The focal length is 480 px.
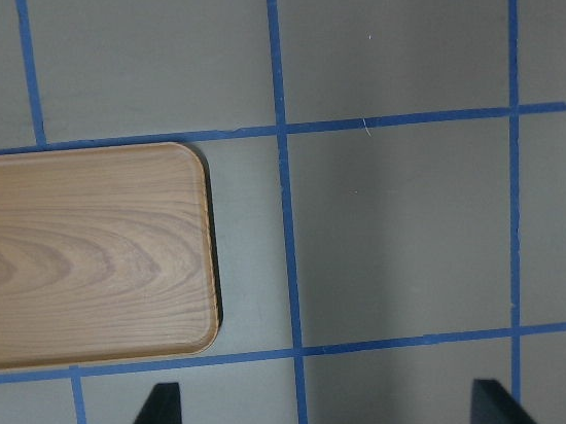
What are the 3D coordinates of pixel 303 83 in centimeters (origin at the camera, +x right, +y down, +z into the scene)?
(2.0, -13.1, 49.0)

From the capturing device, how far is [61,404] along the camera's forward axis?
1.710 ft

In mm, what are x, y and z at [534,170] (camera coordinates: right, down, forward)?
(268, -44, 508)

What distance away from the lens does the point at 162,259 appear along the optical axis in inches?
19.84

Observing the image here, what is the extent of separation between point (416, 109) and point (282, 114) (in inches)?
5.46

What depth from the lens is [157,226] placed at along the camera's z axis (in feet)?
1.64

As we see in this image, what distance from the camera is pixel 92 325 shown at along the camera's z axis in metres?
0.51

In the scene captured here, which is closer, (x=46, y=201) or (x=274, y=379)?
(x=46, y=201)

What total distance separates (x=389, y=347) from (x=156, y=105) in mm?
359

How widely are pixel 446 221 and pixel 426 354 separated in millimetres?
150

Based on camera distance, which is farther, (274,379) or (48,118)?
(274,379)

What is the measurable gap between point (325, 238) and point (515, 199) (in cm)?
20.7

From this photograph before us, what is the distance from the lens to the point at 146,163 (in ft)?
1.61

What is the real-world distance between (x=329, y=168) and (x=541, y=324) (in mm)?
296

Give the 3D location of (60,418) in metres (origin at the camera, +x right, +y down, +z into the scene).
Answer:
(-0.246, 0.228, 0.523)

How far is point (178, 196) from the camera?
0.50 metres

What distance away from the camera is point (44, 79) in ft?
1.58

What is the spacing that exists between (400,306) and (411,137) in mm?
182

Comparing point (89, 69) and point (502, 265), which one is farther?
point (502, 265)

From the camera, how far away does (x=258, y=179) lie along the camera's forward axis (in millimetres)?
500

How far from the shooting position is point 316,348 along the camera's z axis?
0.52 meters
